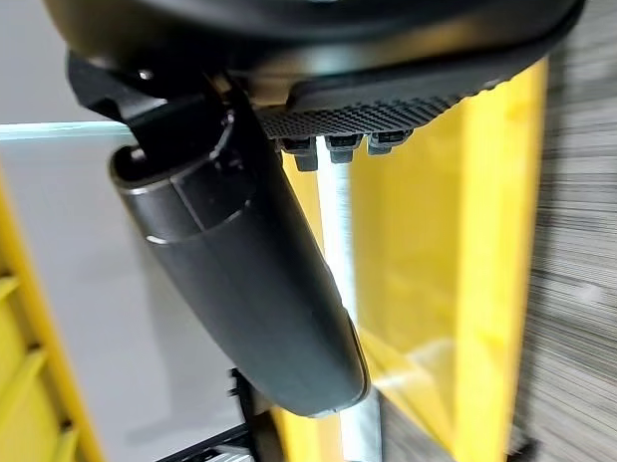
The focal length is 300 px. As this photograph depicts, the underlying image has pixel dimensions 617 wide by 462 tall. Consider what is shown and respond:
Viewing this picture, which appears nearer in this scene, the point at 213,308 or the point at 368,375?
the point at 213,308

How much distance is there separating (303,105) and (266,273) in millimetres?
40

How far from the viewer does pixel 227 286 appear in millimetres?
67

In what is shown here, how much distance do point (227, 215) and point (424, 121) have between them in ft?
0.21

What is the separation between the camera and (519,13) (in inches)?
2.02

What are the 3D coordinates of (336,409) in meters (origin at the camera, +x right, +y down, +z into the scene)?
(0.009, 0.059, 0.096)

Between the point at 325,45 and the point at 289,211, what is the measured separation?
3.3 cm

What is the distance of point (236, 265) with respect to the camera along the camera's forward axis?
0.213 feet

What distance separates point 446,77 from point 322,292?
58 mm

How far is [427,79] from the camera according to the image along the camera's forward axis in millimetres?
64

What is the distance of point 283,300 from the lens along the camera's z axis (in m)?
0.07

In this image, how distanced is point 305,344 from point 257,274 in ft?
0.09

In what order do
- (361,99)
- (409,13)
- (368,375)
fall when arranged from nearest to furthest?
(409,13)
(361,99)
(368,375)

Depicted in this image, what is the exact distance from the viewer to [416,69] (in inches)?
2.45

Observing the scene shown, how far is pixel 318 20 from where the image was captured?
49 millimetres

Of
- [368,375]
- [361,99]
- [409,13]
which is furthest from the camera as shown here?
[368,375]

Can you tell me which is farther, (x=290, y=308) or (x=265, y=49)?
(x=290, y=308)

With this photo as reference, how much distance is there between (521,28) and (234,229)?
0.06 meters

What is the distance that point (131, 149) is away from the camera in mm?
61

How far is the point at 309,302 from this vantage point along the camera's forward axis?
78 mm

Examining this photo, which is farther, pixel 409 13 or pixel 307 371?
pixel 307 371

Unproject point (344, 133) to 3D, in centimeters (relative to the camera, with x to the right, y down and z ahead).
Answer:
(1.3, -3.5, 11.0)

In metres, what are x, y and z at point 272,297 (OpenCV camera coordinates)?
(-0.009, 0.016, 0.072)
